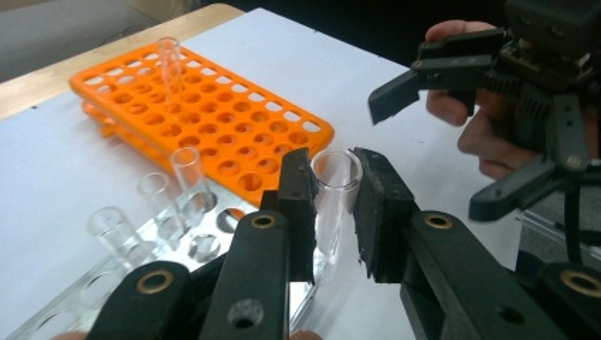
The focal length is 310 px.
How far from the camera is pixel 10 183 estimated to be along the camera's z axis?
27.0 cm

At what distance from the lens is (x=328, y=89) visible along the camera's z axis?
0.420 metres

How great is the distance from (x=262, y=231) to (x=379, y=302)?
20.2cm

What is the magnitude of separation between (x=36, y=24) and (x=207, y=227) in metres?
1.972

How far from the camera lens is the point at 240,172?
0.245 meters

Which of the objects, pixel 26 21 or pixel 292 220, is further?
pixel 26 21

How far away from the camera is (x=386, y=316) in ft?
0.760

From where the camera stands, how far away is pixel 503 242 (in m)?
0.285

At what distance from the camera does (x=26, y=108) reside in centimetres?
35.9

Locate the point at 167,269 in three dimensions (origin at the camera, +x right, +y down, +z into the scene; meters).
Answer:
(-0.027, 0.020, 0.062)

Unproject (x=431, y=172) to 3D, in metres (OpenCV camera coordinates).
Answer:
(0.144, 0.002, 0.338)

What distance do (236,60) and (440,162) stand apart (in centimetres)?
30.9

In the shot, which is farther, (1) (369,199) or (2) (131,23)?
(2) (131,23)

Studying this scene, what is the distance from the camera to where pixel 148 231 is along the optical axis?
0.581ft

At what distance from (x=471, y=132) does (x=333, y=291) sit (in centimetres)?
16.1

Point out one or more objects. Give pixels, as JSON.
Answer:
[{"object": "clear test tube", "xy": [335, 177]}]

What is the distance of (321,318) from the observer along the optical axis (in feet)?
0.742

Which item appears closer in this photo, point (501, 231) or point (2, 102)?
point (501, 231)
